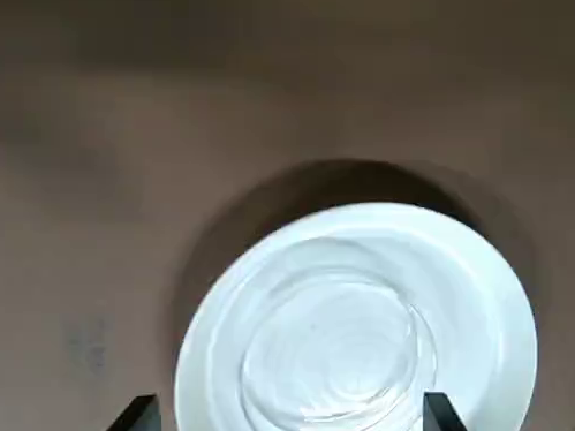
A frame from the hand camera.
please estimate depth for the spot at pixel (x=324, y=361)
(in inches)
8.8 in.
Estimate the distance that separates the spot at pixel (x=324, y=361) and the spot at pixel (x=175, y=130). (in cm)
13.3 cm.
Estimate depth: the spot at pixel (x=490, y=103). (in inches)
8.6 in.
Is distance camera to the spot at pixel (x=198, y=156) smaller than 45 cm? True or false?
True.
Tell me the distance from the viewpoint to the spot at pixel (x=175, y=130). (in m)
0.203 m.
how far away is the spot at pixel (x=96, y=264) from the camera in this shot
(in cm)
20.8 cm.
